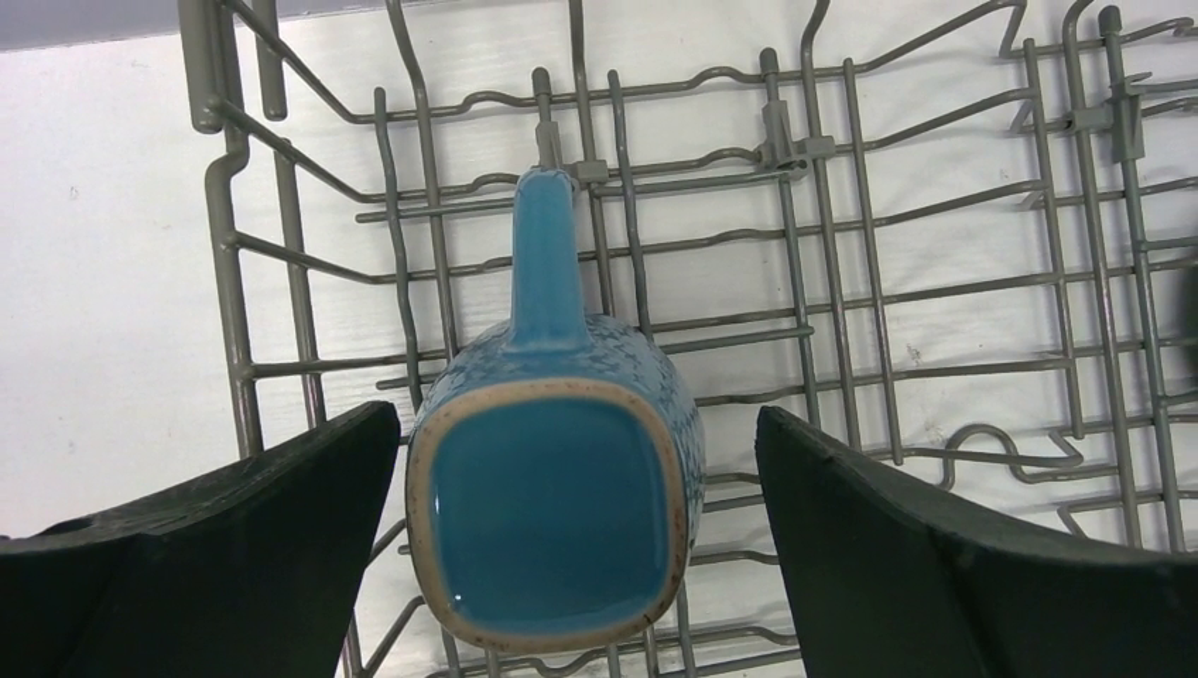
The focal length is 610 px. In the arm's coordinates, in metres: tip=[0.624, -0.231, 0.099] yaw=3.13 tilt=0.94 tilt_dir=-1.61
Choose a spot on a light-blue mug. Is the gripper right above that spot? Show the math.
Light-blue mug: pixel (555, 488)
Where the gripper would land: (574, 415)
Offset right in the image ≈ -0.004 m
Offset up in the image ≈ -0.011 m
Image right, in the arm's axes = (cos(yaw), sin(yaw)) = (cos(3.13), sin(3.13)) = (-1.000, 0.012)
Image up, in the arm's axes = (-sin(yaw), cos(yaw)) = (-0.012, -1.000)
Move = offset right × image right + offset up × image up = -0.004 × (-1.000, 0.012) + (-0.011) × (-0.012, -1.000) = (0.004, 0.011) m
Target = tip + move = (0.624, -0.231) + (0.004, 0.011) = (0.628, -0.220) m
Distance to move = √(0.004² + 0.011²) = 0.012 m
Lined up (within 0.02 m)? 0.012 < 0.02, so yes
